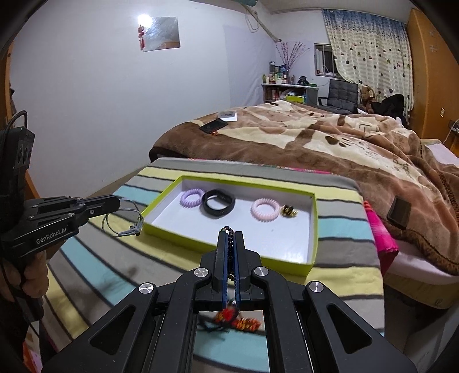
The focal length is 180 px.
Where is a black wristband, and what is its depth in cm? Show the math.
Location: (222, 196)
Opposite edges: (202, 198), (233, 208)
Span in the image = √((233 − 202)² + (208 − 198)²) = 33 px
Real span ≈ 6.1 cm
Distance = focal length × real span / span in the image = 180 × 6.1 / 33 = 33.3 cm
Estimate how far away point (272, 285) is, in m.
0.067
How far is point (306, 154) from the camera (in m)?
0.626
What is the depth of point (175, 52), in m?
1.237
